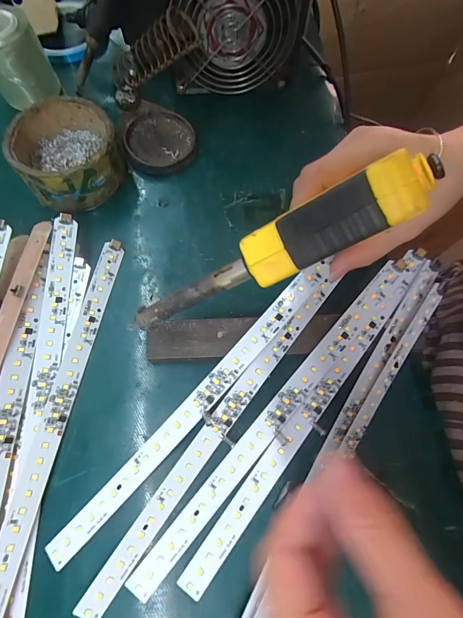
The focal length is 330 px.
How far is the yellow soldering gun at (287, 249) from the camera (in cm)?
17.4
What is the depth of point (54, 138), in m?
0.263
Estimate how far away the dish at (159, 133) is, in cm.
31.0
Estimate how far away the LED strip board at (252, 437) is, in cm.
22.9
